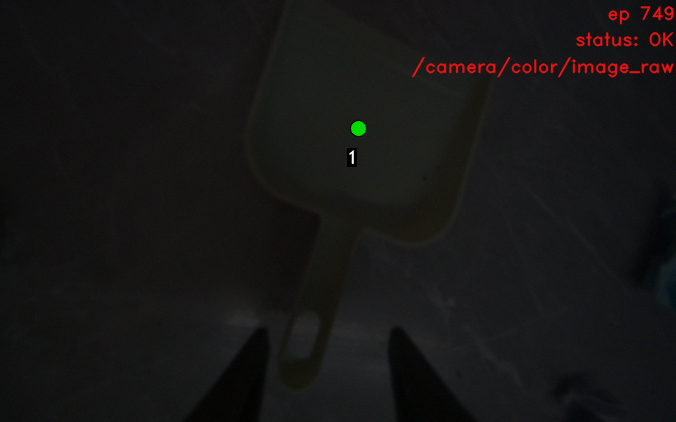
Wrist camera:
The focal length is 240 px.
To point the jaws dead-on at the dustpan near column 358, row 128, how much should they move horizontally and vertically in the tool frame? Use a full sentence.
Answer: For a straight-on approach to the dustpan near column 358, row 128, shift the end effector 2.0 cm right and 6.3 cm up.
